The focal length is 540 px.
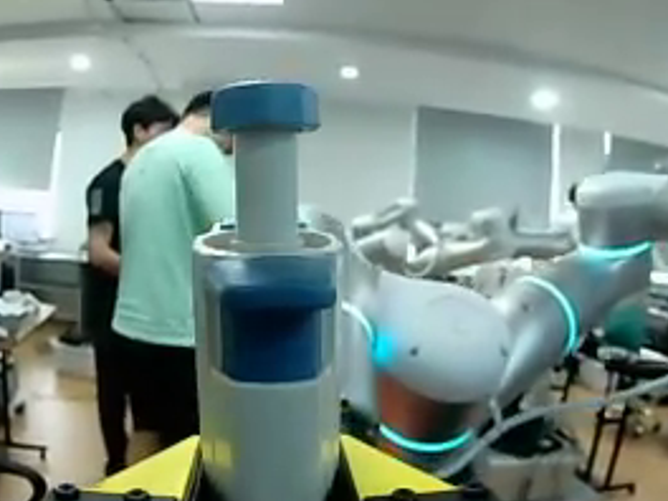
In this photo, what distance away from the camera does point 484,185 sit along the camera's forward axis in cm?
552.9

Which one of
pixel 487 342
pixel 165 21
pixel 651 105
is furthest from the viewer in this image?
pixel 651 105

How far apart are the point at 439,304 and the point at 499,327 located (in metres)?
0.05

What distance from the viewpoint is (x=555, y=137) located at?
5.63m

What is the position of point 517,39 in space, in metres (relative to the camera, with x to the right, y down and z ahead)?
(1.378, -1.521, 3.567)

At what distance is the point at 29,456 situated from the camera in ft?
6.96

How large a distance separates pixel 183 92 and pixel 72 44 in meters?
1.57

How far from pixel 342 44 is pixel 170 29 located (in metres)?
1.27

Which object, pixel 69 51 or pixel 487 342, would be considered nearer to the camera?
pixel 487 342

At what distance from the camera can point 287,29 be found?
11.877 ft

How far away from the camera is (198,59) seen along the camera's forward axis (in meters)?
4.16

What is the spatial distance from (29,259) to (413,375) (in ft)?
17.83

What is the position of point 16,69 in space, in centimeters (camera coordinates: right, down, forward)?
(-294.8, -172.4, 421.4)

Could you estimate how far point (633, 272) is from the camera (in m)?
0.60

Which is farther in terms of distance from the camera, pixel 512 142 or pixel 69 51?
pixel 512 142

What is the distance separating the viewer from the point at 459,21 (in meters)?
3.39

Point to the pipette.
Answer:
[266,342]

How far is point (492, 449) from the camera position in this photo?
2136 millimetres
